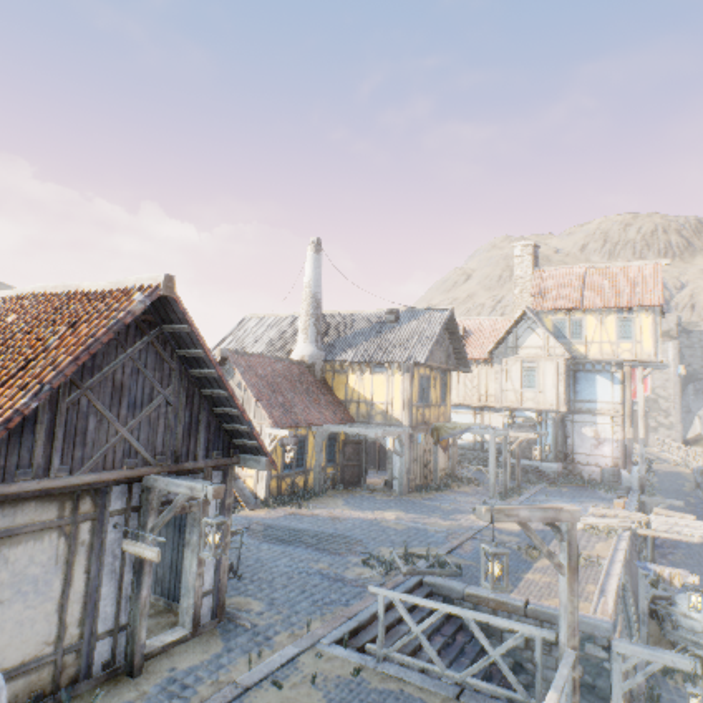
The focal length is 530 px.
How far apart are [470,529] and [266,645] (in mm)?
10578

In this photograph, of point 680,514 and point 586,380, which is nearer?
point 680,514

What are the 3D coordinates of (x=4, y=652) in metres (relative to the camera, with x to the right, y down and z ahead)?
(-4.43, 3.82, 6.81)

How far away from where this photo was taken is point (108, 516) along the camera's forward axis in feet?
26.4

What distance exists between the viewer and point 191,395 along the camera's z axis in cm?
916

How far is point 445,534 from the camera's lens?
707 inches

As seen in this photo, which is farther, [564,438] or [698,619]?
[564,438]

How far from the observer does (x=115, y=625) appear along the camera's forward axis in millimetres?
8222

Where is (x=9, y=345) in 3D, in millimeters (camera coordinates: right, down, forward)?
(-5146, -92, 7708)

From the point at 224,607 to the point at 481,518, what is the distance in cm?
569

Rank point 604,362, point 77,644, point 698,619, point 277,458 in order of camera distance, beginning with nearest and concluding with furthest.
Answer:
point 77,644 → point 698,619 → point 277,458 → point 604,362

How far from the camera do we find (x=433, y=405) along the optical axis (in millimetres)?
27316

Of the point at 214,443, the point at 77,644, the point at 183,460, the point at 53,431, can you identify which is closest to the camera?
the point at 53,431

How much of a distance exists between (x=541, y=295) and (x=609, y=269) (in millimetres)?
4272

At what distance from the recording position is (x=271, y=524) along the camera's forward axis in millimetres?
17664

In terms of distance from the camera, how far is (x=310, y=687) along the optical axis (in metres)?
8.41

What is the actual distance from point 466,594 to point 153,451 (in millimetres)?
8540

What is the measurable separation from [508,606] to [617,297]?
923 inches

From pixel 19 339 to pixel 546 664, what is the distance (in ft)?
40.6

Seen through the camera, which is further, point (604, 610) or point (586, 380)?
point (586, 380)

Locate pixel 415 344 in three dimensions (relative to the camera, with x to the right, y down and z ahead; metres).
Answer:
(2.97, -0.41, 25.30)

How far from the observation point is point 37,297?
9.02 m

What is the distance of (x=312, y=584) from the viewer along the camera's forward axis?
1266cm
